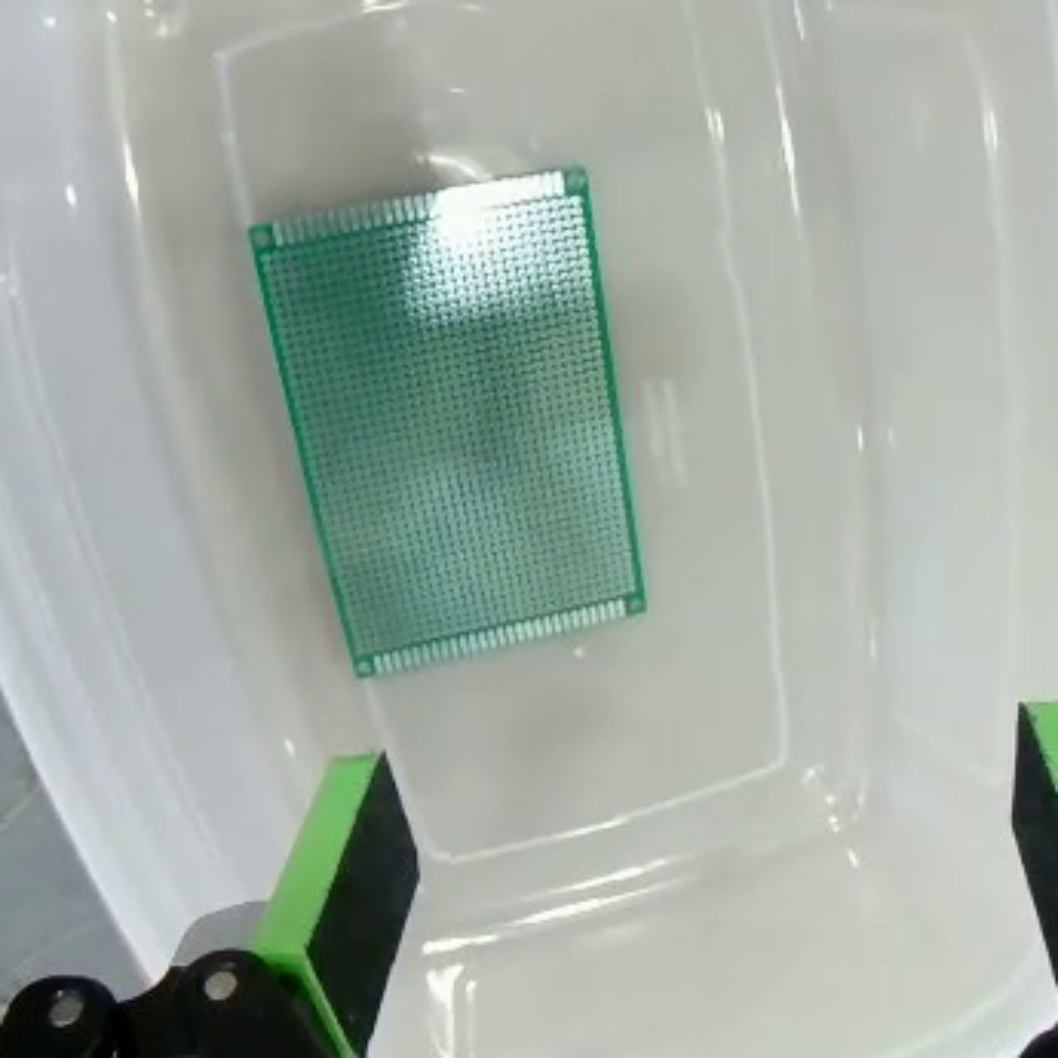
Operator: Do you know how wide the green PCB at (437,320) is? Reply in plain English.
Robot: Somewhere near 81 mm.
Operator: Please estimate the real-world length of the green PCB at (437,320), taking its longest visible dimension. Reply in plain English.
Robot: I make the green PCB at (437,320) about 120 mm.
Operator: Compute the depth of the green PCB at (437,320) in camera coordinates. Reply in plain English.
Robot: About 265 mm.
